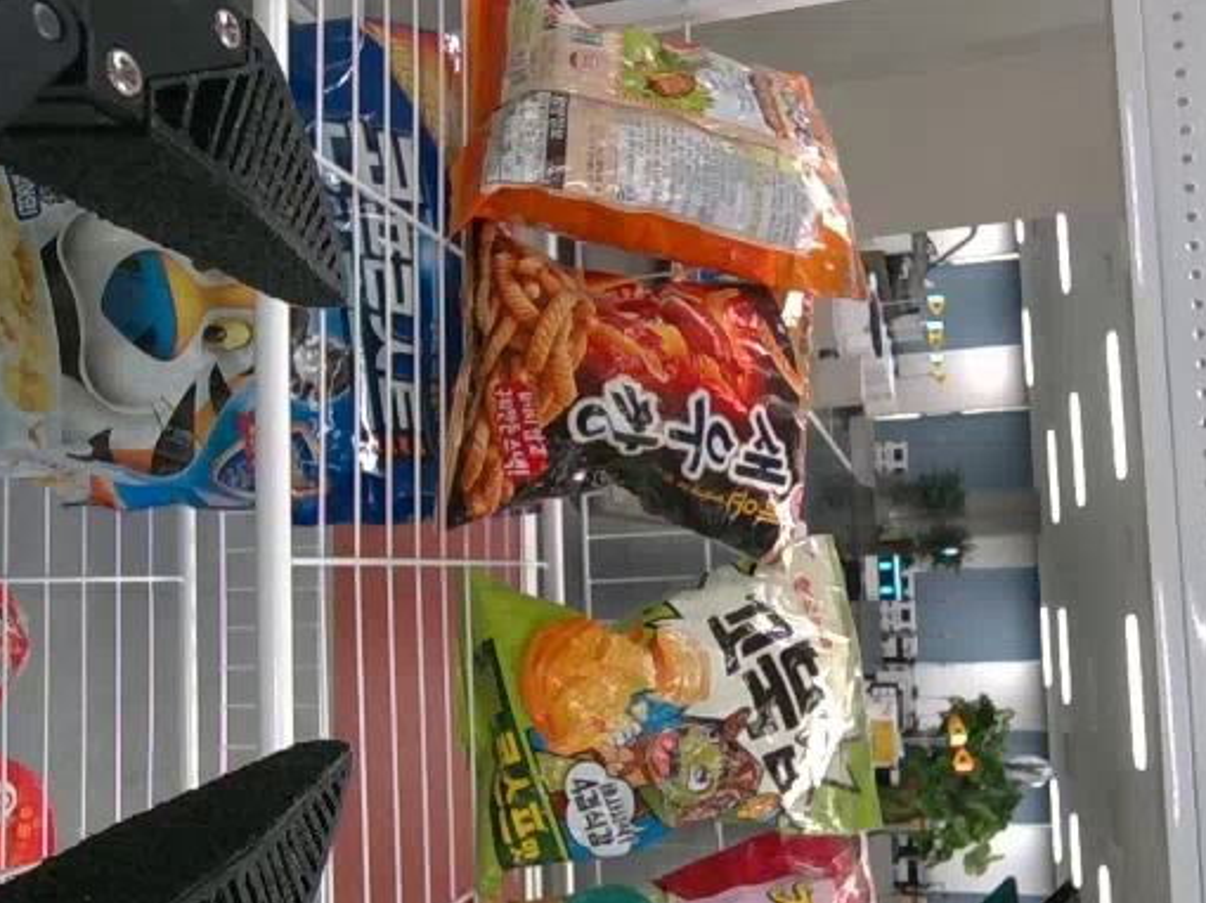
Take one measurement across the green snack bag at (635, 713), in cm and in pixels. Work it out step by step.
Physical span ≈ 21.1 cm
Edge pixels: (477, 733), (862, 685)
Apparent span = √((862 - 477)² + (733 - 685)²) = 388 px
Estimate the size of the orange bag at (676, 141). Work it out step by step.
Physical span ≈ 20.6 cm
Edge pixels: (468, 104), (838, 171)
Apparent span = √((838 - 468)² + (171 - 104)²) = 376 px
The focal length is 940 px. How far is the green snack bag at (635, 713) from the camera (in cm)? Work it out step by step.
Distance = focal length · physical span / apparent span = 940 · 21.1 / 388 = 51.1 cm
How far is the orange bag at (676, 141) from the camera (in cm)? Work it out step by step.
Distance = focal length · physical span / apparent span = 940 · 20.6 / 376 = 51.5 cm
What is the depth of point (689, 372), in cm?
47.7
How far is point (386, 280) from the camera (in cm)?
49.6
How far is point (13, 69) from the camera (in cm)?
8.9
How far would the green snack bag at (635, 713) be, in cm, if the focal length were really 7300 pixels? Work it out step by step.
Distance = focal length · physical span / apparent span = 7300 · 21.1 / 388 = 397.0 cm
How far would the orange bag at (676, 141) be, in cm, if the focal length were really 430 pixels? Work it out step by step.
Distance = focal length · physical span / apparent span = 430 · 20.6 / 376 = 23.6 cm
